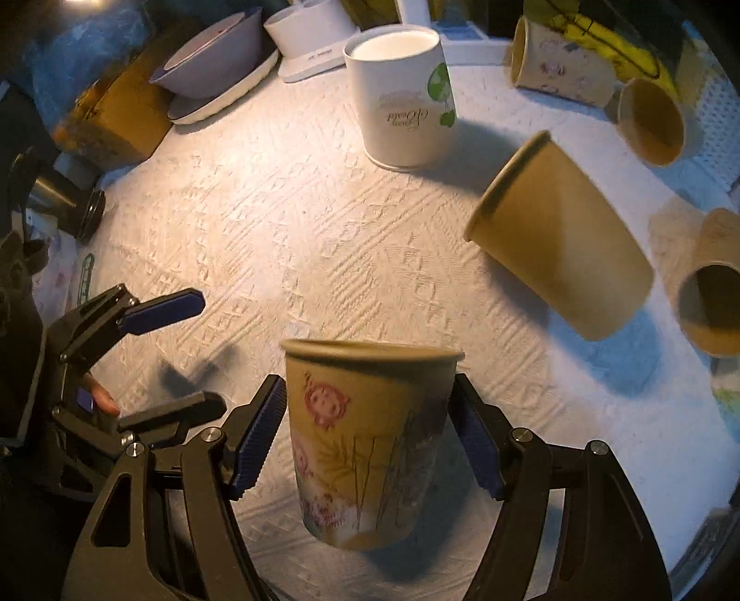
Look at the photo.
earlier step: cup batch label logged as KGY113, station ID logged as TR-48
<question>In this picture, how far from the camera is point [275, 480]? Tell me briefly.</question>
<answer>The depth is 14.4 centimeters.</answer>
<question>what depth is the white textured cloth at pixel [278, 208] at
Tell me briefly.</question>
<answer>Around 19.0 centimeters.</answer>
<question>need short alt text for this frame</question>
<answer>Robot gripper around a paper cup on a white textured tablecloth</answer>
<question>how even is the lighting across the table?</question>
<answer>uneven, warm bright patch upper left, cooler bluish light on the right</answer>
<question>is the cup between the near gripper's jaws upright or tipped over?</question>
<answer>upright</answer>
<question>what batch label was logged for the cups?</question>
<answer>KGY113</answer>
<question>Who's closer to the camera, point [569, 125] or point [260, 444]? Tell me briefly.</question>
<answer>It's point [260, 444].</answer>
